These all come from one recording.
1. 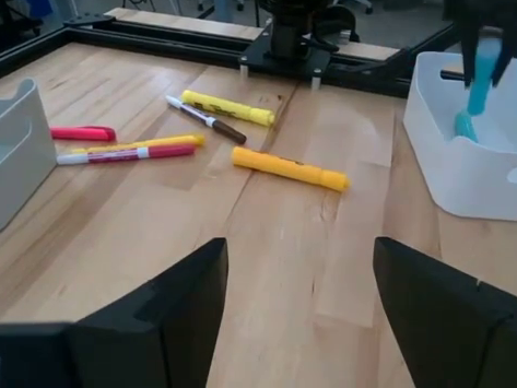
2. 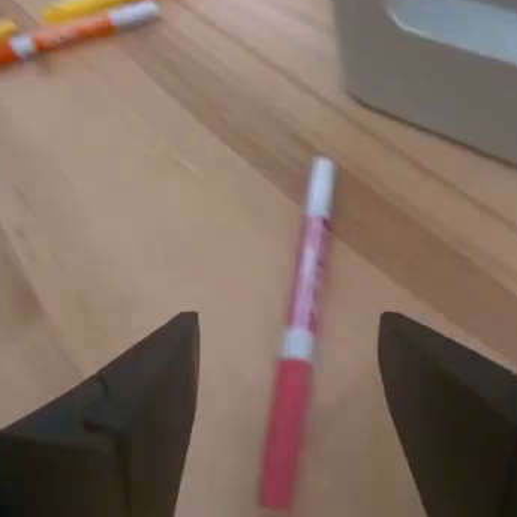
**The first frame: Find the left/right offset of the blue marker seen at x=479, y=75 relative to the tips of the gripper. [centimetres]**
17.9 right

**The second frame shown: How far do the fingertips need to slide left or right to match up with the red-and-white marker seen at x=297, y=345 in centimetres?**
0.6 right

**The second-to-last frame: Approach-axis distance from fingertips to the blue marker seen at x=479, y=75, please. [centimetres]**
24.4

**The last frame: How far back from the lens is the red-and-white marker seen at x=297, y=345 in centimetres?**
16.9

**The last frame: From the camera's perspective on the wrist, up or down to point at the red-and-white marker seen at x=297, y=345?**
down

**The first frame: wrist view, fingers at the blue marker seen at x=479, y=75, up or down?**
up

